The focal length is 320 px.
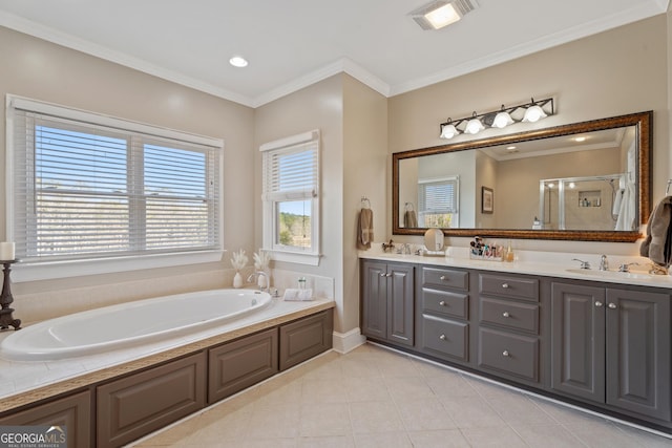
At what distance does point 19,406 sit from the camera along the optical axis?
1.44 meters

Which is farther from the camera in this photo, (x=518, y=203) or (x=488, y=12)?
(x=518, y=203)

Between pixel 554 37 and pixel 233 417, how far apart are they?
3660 mm

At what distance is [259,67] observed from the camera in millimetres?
3037

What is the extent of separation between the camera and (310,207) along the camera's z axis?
3.33 metres

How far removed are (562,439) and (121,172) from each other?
12.5 ft

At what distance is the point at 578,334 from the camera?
2076 millimetres

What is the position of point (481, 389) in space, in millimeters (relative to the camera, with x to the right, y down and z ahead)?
(1099, 1253, 2400)

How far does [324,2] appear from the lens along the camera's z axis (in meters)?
2.16

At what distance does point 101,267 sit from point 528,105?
3.87m

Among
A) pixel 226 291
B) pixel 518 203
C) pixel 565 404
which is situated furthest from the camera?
pixel 226 291

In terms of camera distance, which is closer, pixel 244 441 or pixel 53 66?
pixel 244 441

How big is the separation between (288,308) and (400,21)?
97.5 inches

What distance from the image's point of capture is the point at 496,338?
2.42 m

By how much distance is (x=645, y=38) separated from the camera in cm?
223

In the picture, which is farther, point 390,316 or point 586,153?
point 390,316

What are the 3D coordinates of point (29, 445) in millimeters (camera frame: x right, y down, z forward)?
(-1428, 1034, 1482)

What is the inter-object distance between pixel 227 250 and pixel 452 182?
254 centimetres

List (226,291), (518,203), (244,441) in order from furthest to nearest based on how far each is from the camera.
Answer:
(226,291) > (518,203) > (244,441)

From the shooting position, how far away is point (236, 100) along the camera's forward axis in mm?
3656

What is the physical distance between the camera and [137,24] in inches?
93.7

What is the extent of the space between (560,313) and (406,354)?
53.2 inches

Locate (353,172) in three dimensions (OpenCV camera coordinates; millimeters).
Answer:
(170, -505, 3121)
